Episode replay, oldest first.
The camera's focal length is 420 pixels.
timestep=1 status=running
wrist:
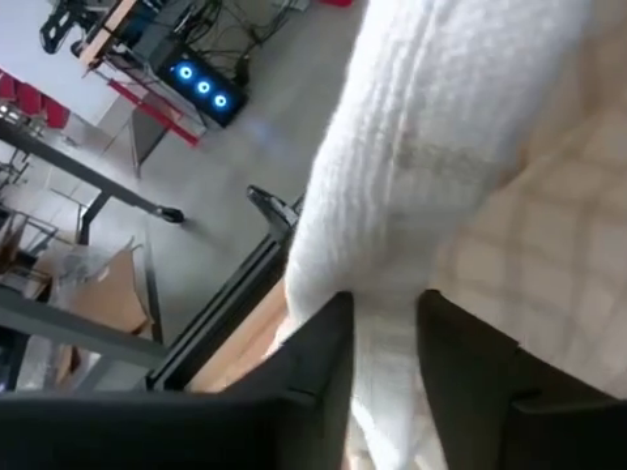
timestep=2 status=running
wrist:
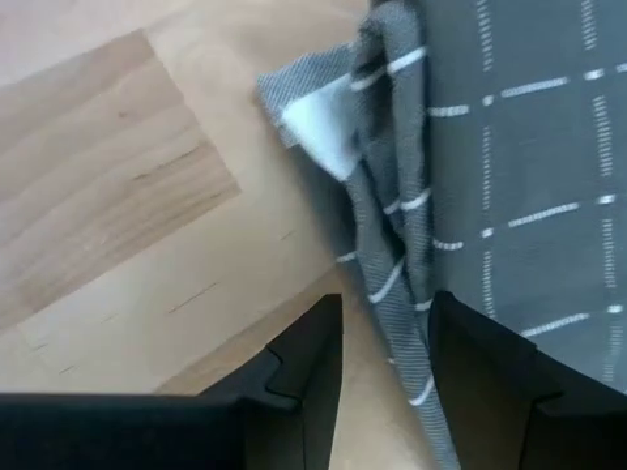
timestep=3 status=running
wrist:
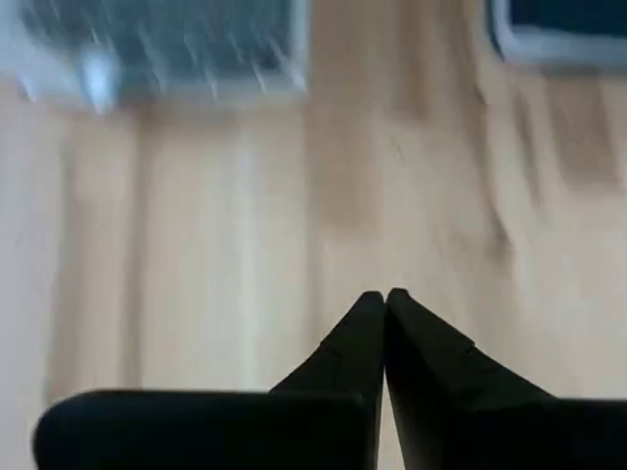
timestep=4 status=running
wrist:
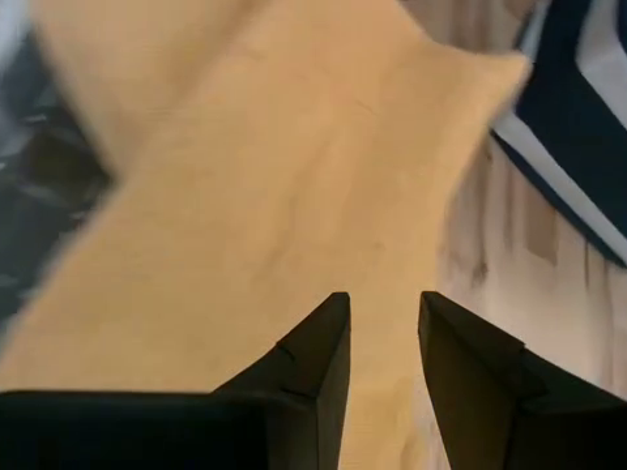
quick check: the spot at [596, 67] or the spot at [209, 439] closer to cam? spot at [209, 439]
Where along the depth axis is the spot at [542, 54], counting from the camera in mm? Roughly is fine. 330
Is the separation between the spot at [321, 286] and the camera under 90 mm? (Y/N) N
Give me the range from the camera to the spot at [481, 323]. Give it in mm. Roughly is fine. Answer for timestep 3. 275
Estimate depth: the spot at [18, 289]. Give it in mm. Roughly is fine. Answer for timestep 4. 186
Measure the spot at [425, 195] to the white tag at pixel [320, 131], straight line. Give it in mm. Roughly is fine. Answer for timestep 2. 30
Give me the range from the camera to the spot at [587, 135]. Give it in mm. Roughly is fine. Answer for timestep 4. 315
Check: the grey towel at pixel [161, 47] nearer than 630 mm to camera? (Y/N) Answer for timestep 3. Y
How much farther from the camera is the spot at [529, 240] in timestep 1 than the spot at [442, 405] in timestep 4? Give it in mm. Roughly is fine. 128
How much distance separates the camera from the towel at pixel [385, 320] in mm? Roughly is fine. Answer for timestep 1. 105
